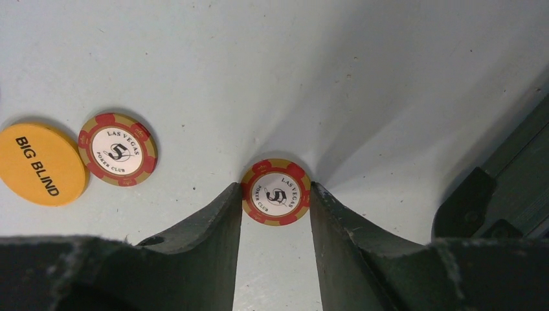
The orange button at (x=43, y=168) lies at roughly 0.15 m from the camera.
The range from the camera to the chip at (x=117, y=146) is 0.14 m.
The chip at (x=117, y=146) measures 0.04 m across.
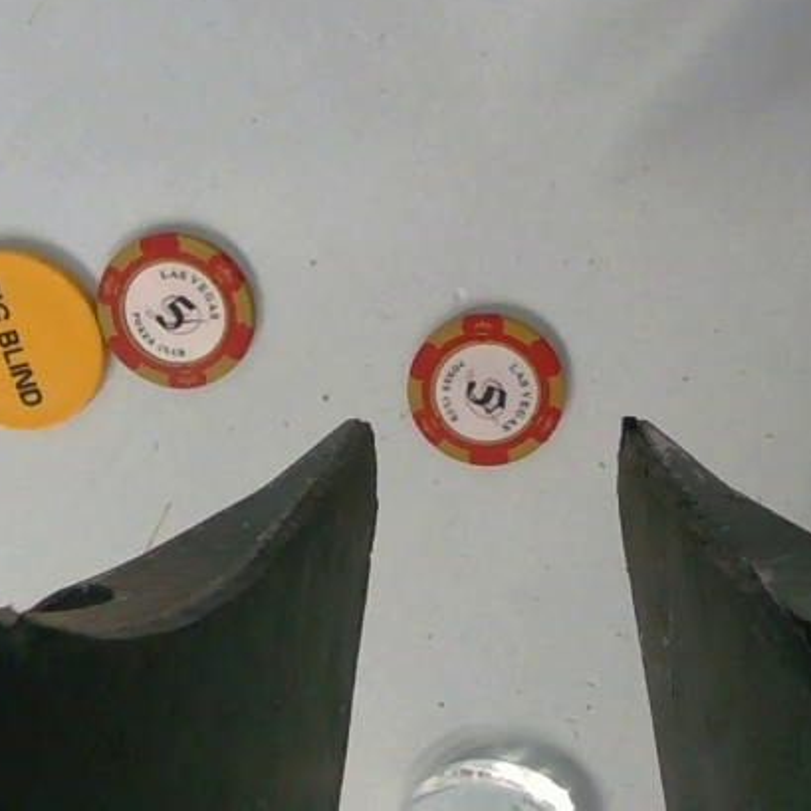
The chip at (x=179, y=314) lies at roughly 0.21 m from the camera.
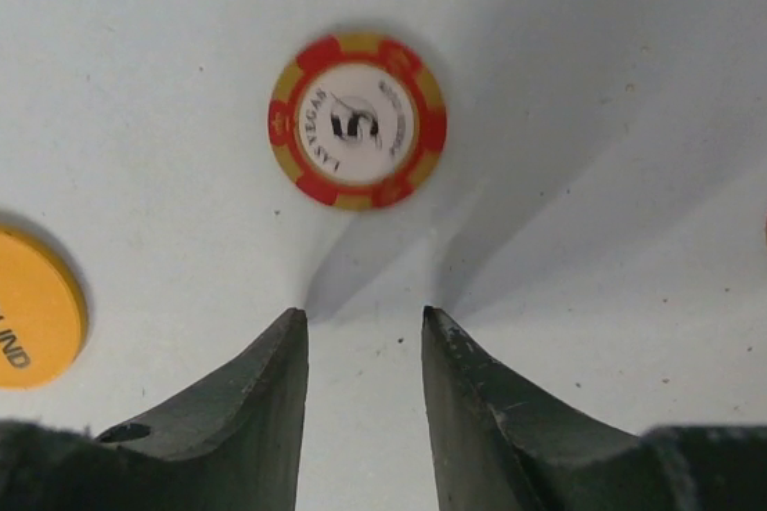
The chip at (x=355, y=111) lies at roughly 0.13 m from the camera.
